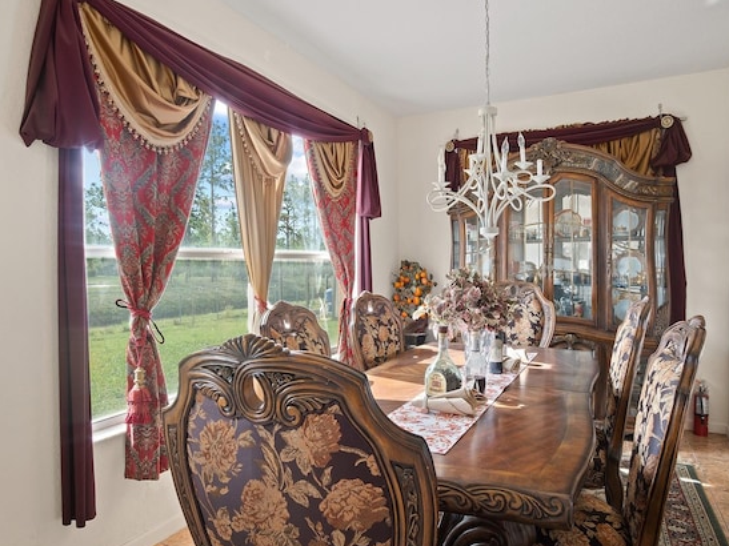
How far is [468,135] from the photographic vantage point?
477cm

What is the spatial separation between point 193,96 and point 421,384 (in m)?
1.69

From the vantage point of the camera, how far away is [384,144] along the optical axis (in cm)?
480

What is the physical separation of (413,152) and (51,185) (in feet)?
11.6

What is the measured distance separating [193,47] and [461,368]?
197 centimetres

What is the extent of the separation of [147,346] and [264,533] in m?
1.52

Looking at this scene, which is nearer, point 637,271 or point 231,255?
point 231,255

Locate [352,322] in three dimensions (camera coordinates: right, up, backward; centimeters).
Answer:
(-7, -27, -289)

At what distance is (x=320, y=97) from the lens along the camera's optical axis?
12.4ft

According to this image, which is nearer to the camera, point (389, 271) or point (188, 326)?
point (188, 326)

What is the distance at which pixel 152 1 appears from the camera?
2433 millimetres

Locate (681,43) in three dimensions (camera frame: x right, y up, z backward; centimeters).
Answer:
(200, 145, -344)

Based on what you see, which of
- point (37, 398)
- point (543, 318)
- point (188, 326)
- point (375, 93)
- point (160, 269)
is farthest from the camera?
point (375, 93)

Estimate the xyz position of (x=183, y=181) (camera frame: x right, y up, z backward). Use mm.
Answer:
(-830, 417, -2458)

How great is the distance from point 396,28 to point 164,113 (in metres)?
1.51

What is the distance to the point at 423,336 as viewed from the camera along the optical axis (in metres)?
4.54

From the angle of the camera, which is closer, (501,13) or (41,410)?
(41,410)

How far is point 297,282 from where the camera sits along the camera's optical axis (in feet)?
12.2

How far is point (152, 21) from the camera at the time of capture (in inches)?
92.0

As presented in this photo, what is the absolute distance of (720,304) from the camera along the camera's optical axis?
3944 mm

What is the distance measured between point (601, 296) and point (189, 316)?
292 centimetres

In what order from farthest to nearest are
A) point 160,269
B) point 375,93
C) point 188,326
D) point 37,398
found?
point 375,93 > point 188,326 > point 160,269 > point 37,398

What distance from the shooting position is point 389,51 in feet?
11.5
